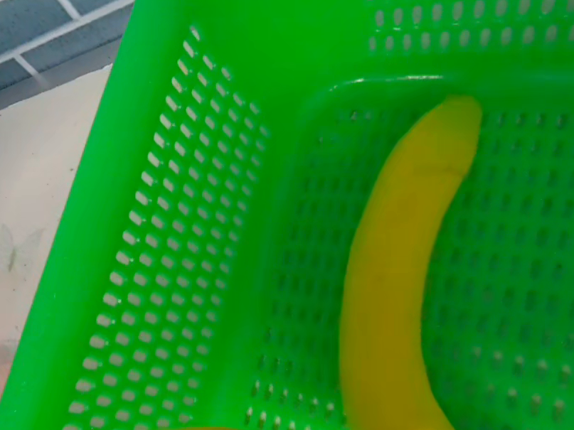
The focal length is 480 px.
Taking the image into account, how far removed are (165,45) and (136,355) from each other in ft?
0.351

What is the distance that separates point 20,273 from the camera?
0.272 metres

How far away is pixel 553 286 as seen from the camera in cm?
20.2

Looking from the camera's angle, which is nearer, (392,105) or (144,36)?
(144,36)

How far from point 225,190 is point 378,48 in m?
0.091

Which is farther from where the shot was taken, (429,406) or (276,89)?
(276,89)

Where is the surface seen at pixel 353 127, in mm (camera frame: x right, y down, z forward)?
(28, -37, 248)

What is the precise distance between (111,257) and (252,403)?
0.317ft

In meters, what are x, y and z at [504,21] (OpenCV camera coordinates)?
(0.079, -0.068, 0.223)

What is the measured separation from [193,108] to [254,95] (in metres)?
0.043

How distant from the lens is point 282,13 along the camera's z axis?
0.214 metres

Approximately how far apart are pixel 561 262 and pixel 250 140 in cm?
12.6

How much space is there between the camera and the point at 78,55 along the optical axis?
0.350 metres

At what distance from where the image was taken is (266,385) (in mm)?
210

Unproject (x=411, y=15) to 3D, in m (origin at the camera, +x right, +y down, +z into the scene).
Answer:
(0.046, -0.074, 0.226)

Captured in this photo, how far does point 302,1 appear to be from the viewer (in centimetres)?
21.5

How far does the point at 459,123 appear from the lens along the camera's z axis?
21.2 centimetres

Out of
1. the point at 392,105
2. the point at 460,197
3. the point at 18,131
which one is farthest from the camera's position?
the point at 18,131

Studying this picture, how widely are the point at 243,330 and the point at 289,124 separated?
0.096 meters

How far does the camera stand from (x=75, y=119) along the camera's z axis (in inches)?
12.05

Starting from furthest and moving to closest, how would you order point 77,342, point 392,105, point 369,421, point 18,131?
point 18,131 → point 392,105 → point 369,421 → point 77,342

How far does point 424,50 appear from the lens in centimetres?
23.7
